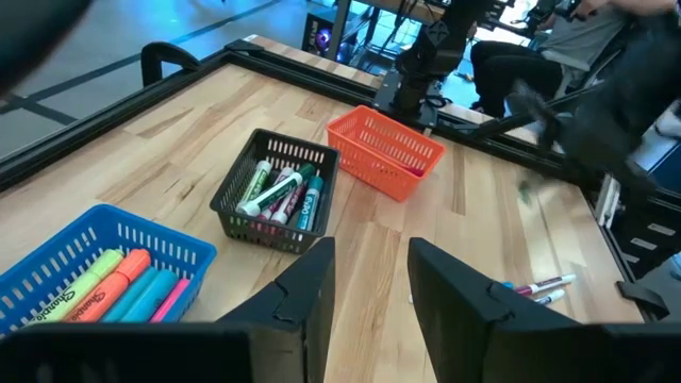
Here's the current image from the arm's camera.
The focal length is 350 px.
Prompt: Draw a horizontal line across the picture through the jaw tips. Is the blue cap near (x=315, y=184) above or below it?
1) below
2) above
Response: 2)

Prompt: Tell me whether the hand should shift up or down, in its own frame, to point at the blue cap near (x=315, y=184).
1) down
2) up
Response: 1)

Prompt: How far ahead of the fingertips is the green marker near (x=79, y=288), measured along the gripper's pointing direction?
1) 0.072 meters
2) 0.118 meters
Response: 2)

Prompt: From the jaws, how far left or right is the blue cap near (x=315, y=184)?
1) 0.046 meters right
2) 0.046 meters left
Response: 2)

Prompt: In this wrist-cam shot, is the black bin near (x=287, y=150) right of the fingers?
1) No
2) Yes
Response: 1)

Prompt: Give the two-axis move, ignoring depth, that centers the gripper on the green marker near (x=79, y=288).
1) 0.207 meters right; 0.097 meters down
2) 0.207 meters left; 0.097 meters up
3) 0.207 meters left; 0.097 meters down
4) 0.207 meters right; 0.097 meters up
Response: 3)

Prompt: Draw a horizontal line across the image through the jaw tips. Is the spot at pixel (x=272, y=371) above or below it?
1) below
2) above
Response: 1)

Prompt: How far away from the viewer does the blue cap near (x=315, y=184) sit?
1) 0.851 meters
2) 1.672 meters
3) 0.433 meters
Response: 3)

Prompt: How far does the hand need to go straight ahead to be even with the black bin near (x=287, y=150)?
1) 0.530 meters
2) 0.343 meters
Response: 2)

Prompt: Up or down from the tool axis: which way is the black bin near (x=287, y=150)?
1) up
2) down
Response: 2)

